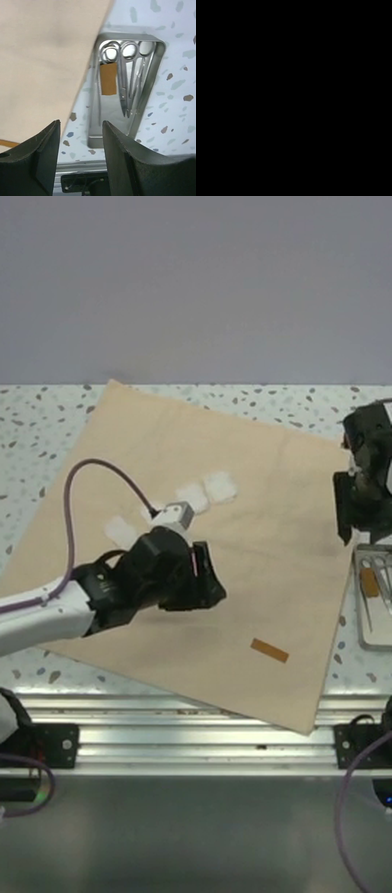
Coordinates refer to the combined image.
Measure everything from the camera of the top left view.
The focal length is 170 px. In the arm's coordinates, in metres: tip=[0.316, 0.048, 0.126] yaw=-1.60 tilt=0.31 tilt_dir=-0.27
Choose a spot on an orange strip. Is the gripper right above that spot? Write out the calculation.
Orange strip: pixel (108, 78)
Where the gripper would land: (76, 73)
Error right in the image ≈ 0.050 m
Error up in the image ≈ -0.010 m
Image right, in the arm's axes = (cos(yaw), sin(yaw)) = (cos(-1.60), sin(-1.60)) = (-0.029, -1.000)
Image up, in the arm's axes = (-sin(yaw), cos(yaw)) = (1.000, -0.029)
Move = error right × image right + error up × image up = 0.050 × (-0.029, -1.000) + (-0.010) × (1.000, -0.029) = (-0.011, -0.050) m
Target = tip + move = (0.316, 0.048) + (-0.011, -0.050) = (0.305, -0.002) m
Distance to move = √((-0.011)² + (-0.050)²) = 0.051 m
Lined up (within 0.02 m)? 0.051 ≥ 0.02, so no
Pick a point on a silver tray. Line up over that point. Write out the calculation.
Silver tray: pixel (151, 85)
Where the gripper would land: (76, 73)
Error right in the image ≈ 0.114 m
Error up in the image ≈ -0.016 m
Image right, in the arm's axes = (cos(yaw), sin(yaw)) = (cos(-1.60), sin(-1.60)) = (-0.029, -1.000)
Image up, in the arm's axes = (-sin(yaw), cos(yaw)) = (1.000, -0.029)
Move = error right × image right + error up × image up = 0.114 × (-0.029, -1.000) + (-0.016) × (1.000, -0.029) = (-0.019, -0.114) m
Target = tip + move = (0.316, 0.048) + (-0.019, -0.114) = (0.297, -0.066) m
Distance to move = √((-0.019)² + (-0.114)²) = 0.116 m
Lined up already (within 0.02 m)? 0.116 ≥ 0.02, so no
